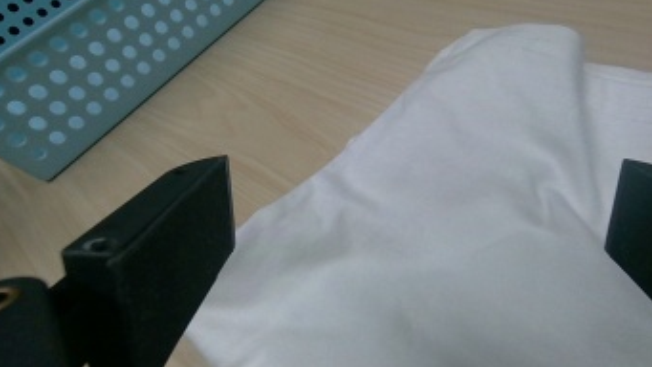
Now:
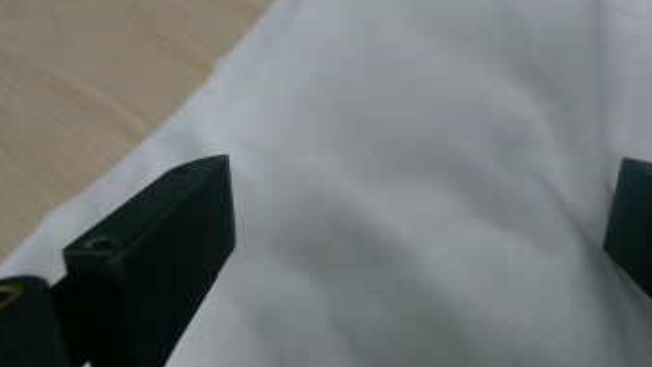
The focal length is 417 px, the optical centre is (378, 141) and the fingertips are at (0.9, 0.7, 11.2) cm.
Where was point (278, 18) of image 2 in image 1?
[395, 112]
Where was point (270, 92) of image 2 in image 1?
[390, 152]
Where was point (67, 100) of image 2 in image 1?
[232, 168]
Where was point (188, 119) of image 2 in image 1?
[336, 168]
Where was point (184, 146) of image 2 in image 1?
[333, 182]
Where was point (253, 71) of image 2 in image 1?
[379, 141]
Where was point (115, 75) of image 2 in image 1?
[268, 153]
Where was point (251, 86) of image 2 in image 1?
[378, 149]
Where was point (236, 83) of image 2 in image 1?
[367, 147]
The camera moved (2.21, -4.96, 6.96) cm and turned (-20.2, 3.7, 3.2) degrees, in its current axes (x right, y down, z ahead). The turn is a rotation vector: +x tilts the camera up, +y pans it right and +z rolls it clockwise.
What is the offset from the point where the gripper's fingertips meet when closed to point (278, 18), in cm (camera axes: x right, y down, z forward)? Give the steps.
In image 1: (395, 112)
Lens distortion: small
Without the rotation = (395, 112) rotated by (20.2, -3.7, -3.2) degrees = (362, -46)
Parallax in x = 362 - 278 = 84 px
Pixels from centre = 362 - 378 = -16 px
Depth = (focal length * move right - pixels from centre * move ahead) / parallax = (417 * 2.21 - (-16) * 6.96) / 84 = (921.57 - (-111.36)) / 84 = 1032.93 / 84 = 12.3 cm
Right of the camera = (x - centre x) * depth / focal length = (278 - 378) * 12.3 / 417 = -2.9 cm
Down from the camera = (y - centre y) * depth / focal length = (18 - 141) * 12.3 / 417 = -3.6 cm
From the fingertips = (right, down, depth) - fingertips = (-2.9, -3.6, 12.3) - (0.9, 0.7, 11.2) = (-3.8, -4.3, 1.1) cm
If I closed now, would that point be between the fingertips? no
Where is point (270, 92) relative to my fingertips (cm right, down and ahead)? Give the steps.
In image 1: (390, 152)
Lens distortion: small
Without the rotation = (390, 152) rotated by (20.2, -3.7, -3.2) degrees = (359, 0)
Parallax in y = 0 - 92 = -92 px
Pixels from centre = 0 - 141 = -141 px
Depth = (focal length * move down - pixels from centre * move ahead) / parallax = (417 * (-4.96) - (-141) * 6.96) / (-92) = (-2068.32 - (-981.36)) / (-92) = -1086.96 / (-92) = 11.8 cm
Right of the camera = (x - centre x) * depth / focal length = (270 - 378) * 11.8 / 417 = -3.1 cm
Down from the camera = (y - centre y) * depth / focal length = (92 - 141) * 11.8 / 417 = -1.4 cm
From the fingertips = (right, down, depth) - fingertips = (-3.1, -1.4, 11.8) - (0.9, 0.7, 11.2) = (-4.0, -2.1, 0.6) cm
If I closed now, would that point be between the fingertips? maybe
